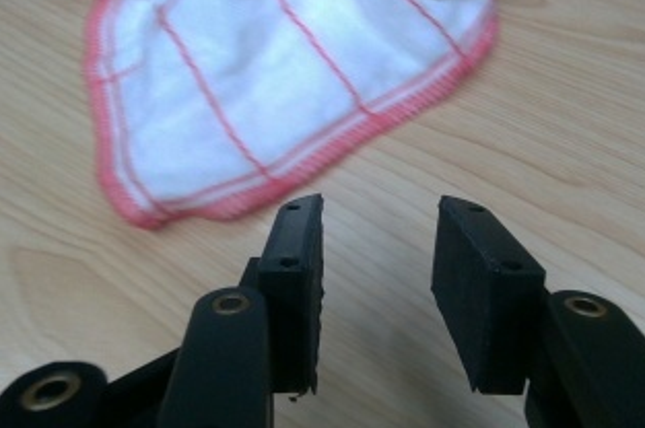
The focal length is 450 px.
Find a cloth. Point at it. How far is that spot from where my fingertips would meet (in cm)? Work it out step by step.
Where the fingertips would meet: at (370, 239), depth ≈ 11.2 cm
Cloth: at (258, 64), depth ≈ 17.7 cm
Ahead = object depth − fingertip depth = 17.7 − 11.2 = 6.5 cm
Right of the fingertips ≈ -3.9 cm
Down from the fingertips ≈ -6.6 cm
Distance = √(ahead² + right² + down²) = √(6.5² + (-3.9)² + (-6.6)²) = 10.1 cm
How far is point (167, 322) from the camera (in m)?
0.136
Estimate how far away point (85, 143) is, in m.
0.172
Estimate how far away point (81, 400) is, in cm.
5.4
